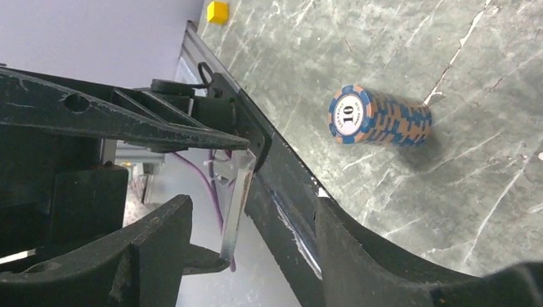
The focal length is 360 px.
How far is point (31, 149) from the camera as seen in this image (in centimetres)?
15.9

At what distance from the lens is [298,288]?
0.379m

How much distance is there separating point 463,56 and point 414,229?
0.422ft

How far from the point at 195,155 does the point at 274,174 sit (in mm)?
254

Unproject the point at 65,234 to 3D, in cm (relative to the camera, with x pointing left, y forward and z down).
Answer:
(10.9, 18.3, 4.3)

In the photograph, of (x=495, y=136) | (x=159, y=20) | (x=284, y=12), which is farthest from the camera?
(x=159, y=20)

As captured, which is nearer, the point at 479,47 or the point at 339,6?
the point at 479,47

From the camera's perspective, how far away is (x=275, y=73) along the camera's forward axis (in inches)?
17.24

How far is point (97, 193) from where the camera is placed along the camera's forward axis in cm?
19.7

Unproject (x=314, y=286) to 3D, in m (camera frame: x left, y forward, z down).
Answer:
(-0.043, 0.358, 0.136)

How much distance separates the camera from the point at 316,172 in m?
0.368

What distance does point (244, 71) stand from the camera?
507 millimetres

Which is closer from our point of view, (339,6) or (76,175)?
(76,175)

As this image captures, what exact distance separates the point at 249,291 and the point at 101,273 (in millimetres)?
431

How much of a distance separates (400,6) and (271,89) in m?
0.194

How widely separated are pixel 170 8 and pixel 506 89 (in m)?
0.607

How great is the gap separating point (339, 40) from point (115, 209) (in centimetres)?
25.3

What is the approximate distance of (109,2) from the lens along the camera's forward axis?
61.7cm

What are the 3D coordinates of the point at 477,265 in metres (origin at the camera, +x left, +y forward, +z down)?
(-0.134, 0.230, 0.073)

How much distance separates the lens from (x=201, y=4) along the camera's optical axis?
2.266 ft

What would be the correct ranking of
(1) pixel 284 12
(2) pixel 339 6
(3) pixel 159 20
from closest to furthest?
(2) pixel 339 6 → (1) pixel 284 12 → (3) pixel 159 20

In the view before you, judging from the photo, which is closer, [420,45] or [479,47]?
[479,47]

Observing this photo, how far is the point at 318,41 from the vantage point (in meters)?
0.373
